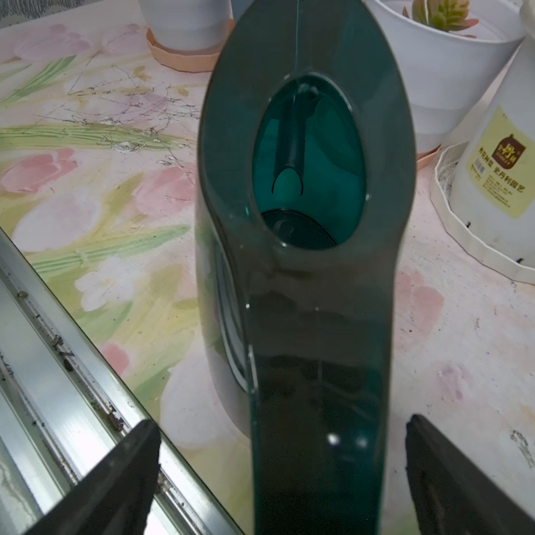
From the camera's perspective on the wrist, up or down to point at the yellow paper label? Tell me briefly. Should be up.
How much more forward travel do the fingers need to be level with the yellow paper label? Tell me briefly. Still 15.2 cm.
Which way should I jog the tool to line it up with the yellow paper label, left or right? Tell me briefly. Right for the yellow paper label.
